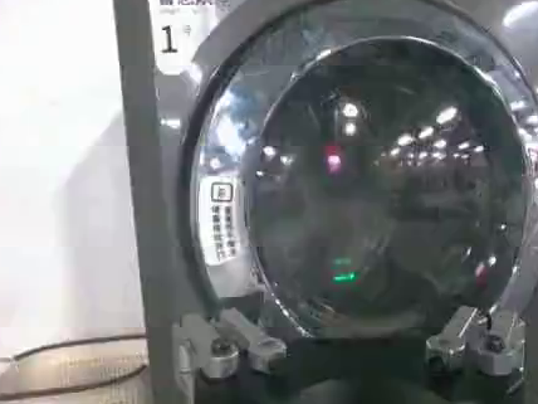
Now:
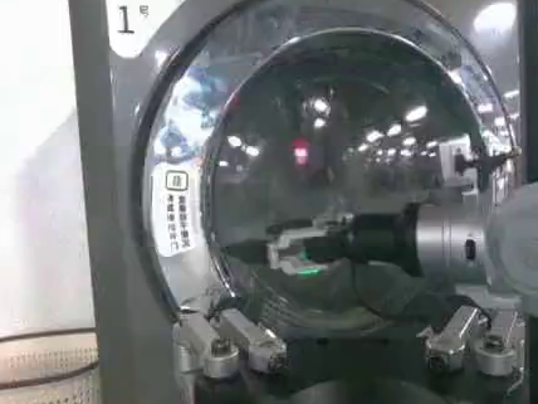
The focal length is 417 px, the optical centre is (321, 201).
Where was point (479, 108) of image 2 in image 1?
[512, 106]
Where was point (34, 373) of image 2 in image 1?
[82, 378]
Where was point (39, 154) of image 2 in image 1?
[79, 168]
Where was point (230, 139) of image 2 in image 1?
[266, 149]
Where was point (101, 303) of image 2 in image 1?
[152, 312]
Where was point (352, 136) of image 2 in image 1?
[383, 141]
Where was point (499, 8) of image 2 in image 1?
[529, 7]
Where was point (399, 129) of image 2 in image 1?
[430, 131]
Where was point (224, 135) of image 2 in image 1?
[263, 146]
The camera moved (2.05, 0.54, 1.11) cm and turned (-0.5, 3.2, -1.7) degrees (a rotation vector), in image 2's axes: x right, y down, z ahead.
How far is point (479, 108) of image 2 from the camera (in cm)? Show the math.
Match in image 1: (512, 106)
Lens distortion: small
Corrected for the turn = (512, 106) rotated by (0.5, -3.2, 1.7) degrees = (488, 110)
Disparity in x = 488 - 479 = 9 px, too small to triangulate
Depth by eye ≈ 64.0 cm
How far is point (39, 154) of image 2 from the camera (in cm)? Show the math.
Match in image 1: (79, 168)
Lens distortion: small
Corrected for the turn = (79, 168) rotated by (0.5, -3.2, 1.7) degrees = (48, 155)
Disparity in x = 48 - 39 = 9 px, too small to triangulate
Depth by eye ≈ 116.1 cm
